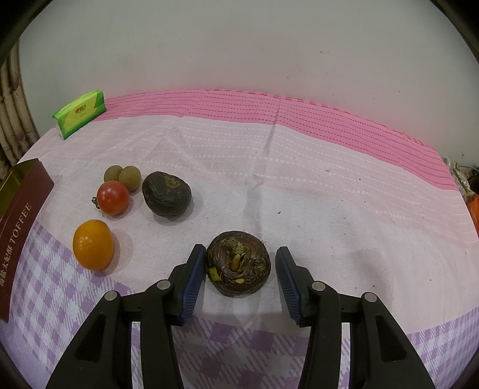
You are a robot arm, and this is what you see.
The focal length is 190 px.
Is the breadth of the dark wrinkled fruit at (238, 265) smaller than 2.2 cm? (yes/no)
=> no
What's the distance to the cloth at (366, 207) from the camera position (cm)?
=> The depth is 16 cm.
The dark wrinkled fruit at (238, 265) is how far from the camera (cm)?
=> Estimated at 10 cm.
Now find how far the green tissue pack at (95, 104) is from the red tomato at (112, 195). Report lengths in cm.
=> Best guess: 36 cm.
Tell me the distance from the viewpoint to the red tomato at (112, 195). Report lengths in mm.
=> Somewhere near 127 mm.
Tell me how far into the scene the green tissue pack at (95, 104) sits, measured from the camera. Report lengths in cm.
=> I'd say 29 cm.
